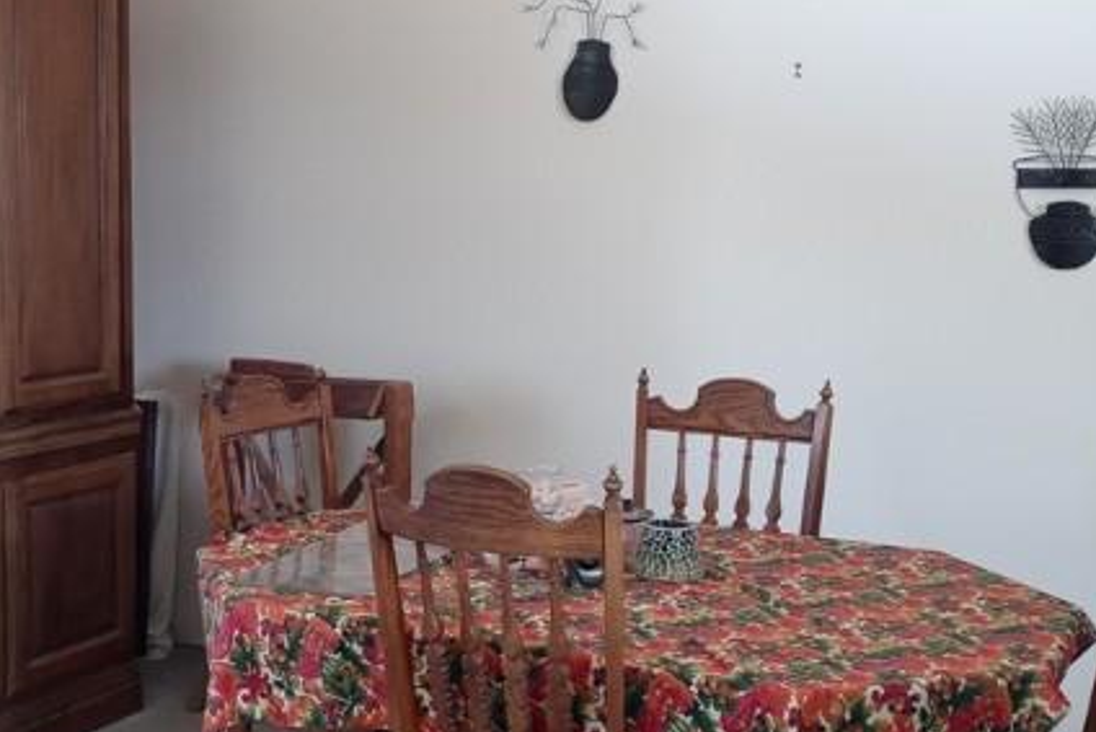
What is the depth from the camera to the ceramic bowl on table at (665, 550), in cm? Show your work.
Opposite edges: (635, 550), (701, 550)
Physical size across the line of sight: about 11.6 cm
Size in the image = 701 - 635 = 66 px
Focal length: about 1550 px
Distance from the camera = focal length * physical size / size in the image = 1550 * 11.6 / 66 = 272.4 cm
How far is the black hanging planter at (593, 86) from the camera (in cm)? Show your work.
Opposite edges: (589, 37), (589, 124)
Physical size across the line of sight: about 22.8 cm
Size in the image = 124 - 37 = 87 px
Distance from the camera = focal length * physical size / size in the image = 1550 * 22.8 / 87 = 406.2 cm
